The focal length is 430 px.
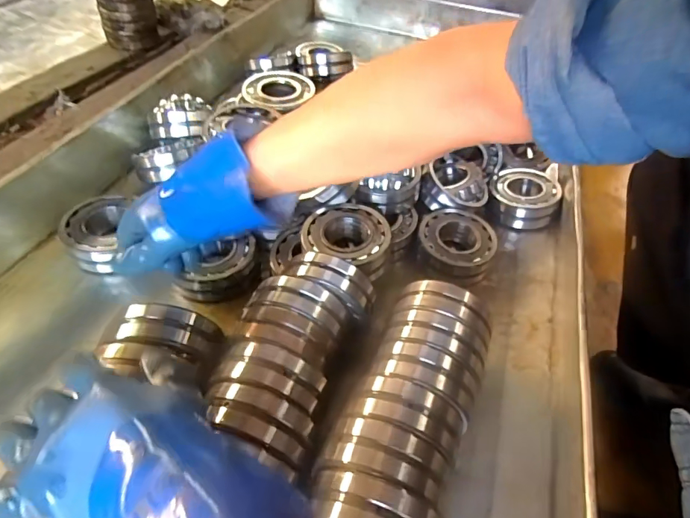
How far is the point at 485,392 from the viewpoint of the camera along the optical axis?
505 millimetres

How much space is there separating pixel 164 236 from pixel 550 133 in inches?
13.60

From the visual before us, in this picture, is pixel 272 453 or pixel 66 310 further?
pixel 66 310

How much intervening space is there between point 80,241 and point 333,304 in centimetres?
36.8

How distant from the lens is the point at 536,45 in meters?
0.237

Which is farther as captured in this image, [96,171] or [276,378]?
[96,171]

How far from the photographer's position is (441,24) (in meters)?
1.235

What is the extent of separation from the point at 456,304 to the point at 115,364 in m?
0.324

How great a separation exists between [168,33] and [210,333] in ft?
3.660

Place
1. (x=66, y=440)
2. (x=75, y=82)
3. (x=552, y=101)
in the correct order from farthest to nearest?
(x=75, y=82)
(x=66, y=440)
(x=552, y=101)

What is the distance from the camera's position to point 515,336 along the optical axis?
0.552 meters

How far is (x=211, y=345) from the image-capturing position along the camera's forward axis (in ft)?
1.468

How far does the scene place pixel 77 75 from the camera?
1038mm

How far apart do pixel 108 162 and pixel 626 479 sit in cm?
92.5

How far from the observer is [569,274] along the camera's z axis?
2.010 feet

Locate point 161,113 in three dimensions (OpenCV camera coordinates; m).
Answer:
(-0.296, -0.236, 0.738)

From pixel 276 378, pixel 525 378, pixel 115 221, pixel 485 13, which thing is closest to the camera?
pixel 276 378

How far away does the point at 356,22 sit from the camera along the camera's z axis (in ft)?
4.234

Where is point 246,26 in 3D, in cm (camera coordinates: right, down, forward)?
(-21.6, -51.9, 99.4)

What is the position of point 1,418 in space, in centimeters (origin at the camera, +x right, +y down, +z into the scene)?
(-35.6, 16.7, 48.8)

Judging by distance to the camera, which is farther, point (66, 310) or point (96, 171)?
point (96, 171)

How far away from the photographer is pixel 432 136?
1.099 feet

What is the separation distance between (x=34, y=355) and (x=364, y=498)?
43.4 centimetres
